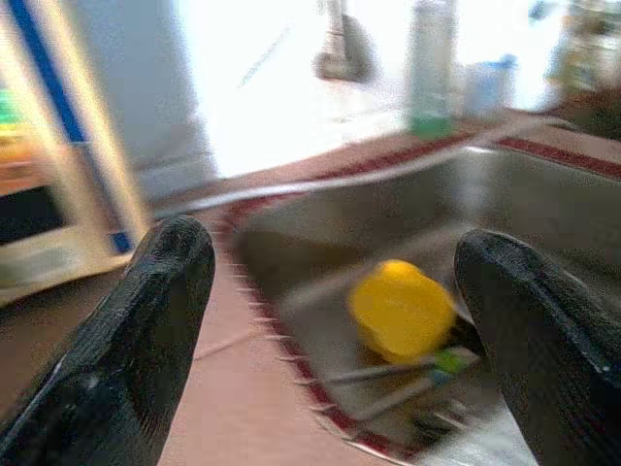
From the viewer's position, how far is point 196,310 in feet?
0.281

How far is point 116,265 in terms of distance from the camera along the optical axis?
285mm

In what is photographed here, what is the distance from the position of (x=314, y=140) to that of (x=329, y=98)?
54 millimetres

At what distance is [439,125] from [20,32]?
44.7cm

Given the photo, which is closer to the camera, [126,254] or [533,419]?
[533,419]

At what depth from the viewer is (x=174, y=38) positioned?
38.4 centimetres

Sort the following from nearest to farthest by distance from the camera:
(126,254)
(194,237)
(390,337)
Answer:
(194,237)
(126,254)
(390,337)

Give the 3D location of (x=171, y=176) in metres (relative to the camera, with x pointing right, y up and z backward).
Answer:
(-0.157, 0.062, -0.429)

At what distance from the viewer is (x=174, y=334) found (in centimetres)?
7.4

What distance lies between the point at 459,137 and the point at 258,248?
30.9 cm

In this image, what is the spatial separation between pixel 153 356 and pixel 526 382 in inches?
2.63

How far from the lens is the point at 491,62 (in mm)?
529

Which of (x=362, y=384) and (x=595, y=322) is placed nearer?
(x=595, y=322)

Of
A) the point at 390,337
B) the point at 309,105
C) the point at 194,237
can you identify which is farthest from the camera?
the point at 309,105

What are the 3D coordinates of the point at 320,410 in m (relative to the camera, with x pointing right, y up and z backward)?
(0.003, -0.088, -0.194)

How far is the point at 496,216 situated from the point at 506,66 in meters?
0.199

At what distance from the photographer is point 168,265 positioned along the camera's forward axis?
0.248ft

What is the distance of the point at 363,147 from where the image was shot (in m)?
0.517

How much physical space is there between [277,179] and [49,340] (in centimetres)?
27.0

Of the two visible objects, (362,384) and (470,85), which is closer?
(362,384)

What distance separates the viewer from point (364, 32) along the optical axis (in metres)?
0.479

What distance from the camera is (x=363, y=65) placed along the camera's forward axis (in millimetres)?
495

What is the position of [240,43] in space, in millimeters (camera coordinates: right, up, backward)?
(-79, 201, -415)
